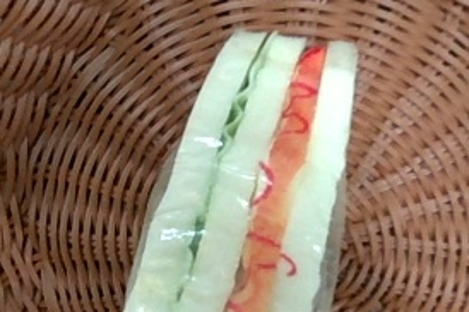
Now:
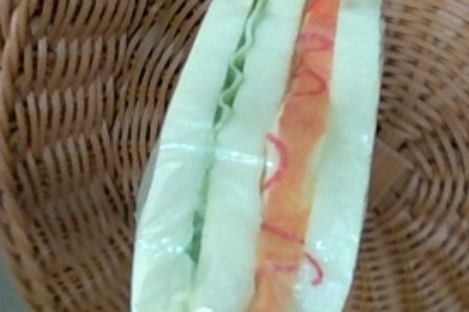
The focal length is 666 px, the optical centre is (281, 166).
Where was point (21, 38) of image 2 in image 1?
out of view
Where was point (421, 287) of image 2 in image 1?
out of view
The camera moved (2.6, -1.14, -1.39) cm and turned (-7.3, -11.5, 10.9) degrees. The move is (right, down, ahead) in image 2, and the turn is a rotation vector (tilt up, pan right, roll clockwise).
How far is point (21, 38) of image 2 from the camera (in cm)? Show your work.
Match in image 1: out of view, so can't triangulate
Estimated depth ≈ 23.7 cm
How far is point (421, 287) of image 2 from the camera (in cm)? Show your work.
Match in image 1: out of view, so can't triangulate
Estimated depth ≈ 28.6 cm
